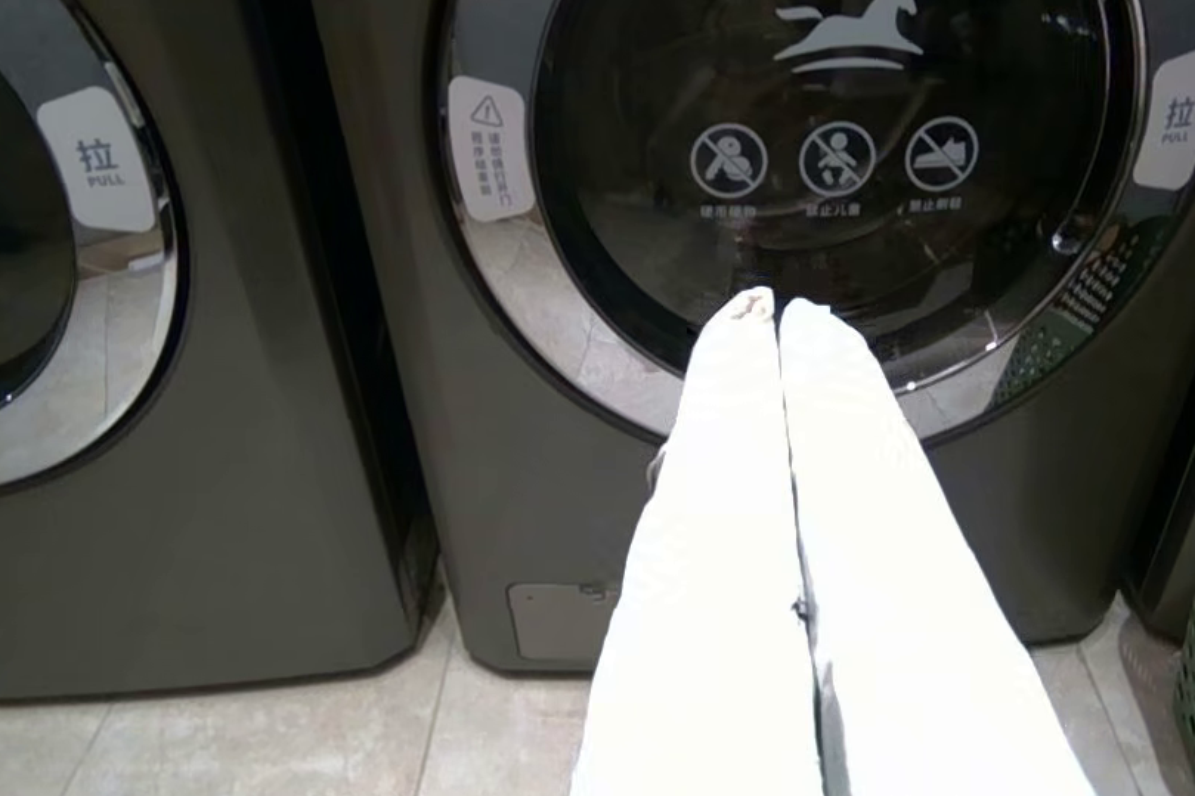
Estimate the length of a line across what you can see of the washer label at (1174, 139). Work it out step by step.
True span ≈ 9.4 cm
Opposite edges: (1164, 189), (1194, 50)
Span in pixels = √((1194 − 1164)² + (189 − 50)²) = 142 px
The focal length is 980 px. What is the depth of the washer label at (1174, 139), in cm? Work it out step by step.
Distance = focal length × true span ÷ span in pixels = 980 × 9.4 ÷ 142 = 64.9 cm
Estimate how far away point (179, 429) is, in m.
0.78
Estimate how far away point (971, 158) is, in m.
0.68
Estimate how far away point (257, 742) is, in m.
0.93
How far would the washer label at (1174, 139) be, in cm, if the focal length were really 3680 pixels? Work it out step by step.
Distance = focal length × true span ÷ span in pixels = 3680 × 9.4 ÷ 142 = 243.6 cm
